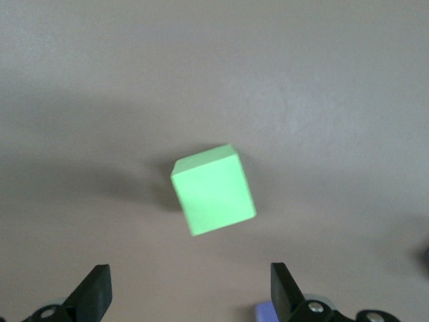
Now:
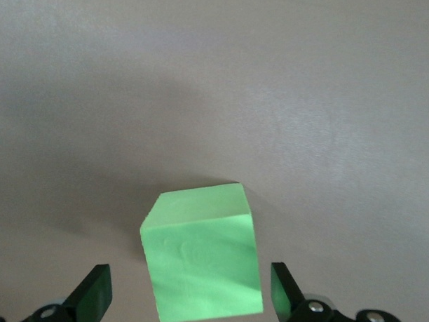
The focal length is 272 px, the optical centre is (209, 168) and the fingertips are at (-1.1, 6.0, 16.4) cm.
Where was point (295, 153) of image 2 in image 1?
[262, 117]
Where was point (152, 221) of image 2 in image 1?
[177, 171]
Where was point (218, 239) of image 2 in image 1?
[220, 172]
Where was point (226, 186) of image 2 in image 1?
[220, 147]
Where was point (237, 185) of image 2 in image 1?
[227, 145]
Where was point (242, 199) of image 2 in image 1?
[231, 149]
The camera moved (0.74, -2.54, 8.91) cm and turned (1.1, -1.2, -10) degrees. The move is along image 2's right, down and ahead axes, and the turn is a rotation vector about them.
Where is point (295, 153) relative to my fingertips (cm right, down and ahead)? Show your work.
Same point in image 1: (262, 117)
Lens distortion: small
Corrected for the turn = (262, 117) rotated by (-1.1, 1.2, 10) degrees = (275, 133)
Parallax in x = 275 - 295 = -20 px
Pixels from centre = 275 - 209 = 66 px
Depth = (focal length × move right - pixels from centre × move ahead) / parallax = (272 × 0.74 - 66 × 8.91) / (-20) = (201.28 - 588.06) / (-20) = -386.78 / (-20) = 19.3 cm
Right of the camera = (x - centre x) × depth / focal length = (295 - 209) × 19.3 / 272 = 6.1 cm
Down from the camera = (y - centre y) × depth / focal length = (153 - 168) × 19.3 / 272 = -1.1 cm
From the fingertips = (right, down, depth) - fingertips = (6.1, -1.1, 19.3) - (-1.1, 6.0, 16.4) = (7.2, -7.1, 2.9) cm
Between the fingers? no
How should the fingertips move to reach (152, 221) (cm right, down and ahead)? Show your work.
Same point in image 1: (177, 171)
Lens distortion: small
Corrected for the turn = (177, 171) rotated by (-1.1, 1.2, 10) degrees = (182, 171)
Parallax in y = 171 - 221 = -50 px
Pixels from centre = 171 - 168 = 3 px
Depth = (focal length × move down - pixels from centre × move ahead) / parallax = (272 × (-2.54) - 3 × 8.91) / (-50) = (-690.88 - 26.73) / (-50) = -717.61 / (-50) = 14.4 cm
Right of the camera = (x - centre x) × depth / focal length = (152 - 209) × 14.4 / 272 = -3.0 cm
Down from the camera = (y - centre y) × depth / focal length = (221 - 168) × 14.4 / 272 = 2.8 cm
From the fingertips = (right, down, depth) - fingertips = (-3.0, 2.8, 14.4) - (-1.1, 6.0, 16.4) = (-1.9, -3.2, -2.0) cm
Between the fingers? no
